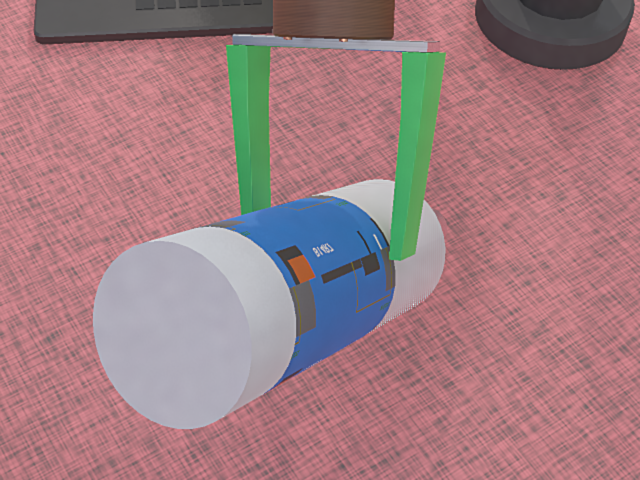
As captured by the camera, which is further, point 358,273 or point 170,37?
point 170,37

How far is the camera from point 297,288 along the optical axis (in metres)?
0.497

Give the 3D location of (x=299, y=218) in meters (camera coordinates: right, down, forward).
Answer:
(-0.011, -0.011, 0.545)

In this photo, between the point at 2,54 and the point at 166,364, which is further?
the point at 2,54

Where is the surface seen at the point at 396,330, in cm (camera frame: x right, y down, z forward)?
(5.4, 6.4, 74.3)

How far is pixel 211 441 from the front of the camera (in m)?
0.684

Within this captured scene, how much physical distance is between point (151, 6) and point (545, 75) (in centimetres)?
35.0

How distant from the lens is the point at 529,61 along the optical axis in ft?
2.995

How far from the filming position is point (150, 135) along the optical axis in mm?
849

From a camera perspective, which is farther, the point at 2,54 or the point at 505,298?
the point at 2,54

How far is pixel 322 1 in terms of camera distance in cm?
55.0

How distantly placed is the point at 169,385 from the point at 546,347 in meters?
0.343

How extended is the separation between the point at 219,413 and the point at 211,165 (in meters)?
0.387

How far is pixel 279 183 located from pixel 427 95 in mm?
281

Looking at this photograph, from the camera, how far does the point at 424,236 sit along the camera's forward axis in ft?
2.080

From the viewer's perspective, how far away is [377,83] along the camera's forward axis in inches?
35.34

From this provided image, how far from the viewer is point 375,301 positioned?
57.3 cm
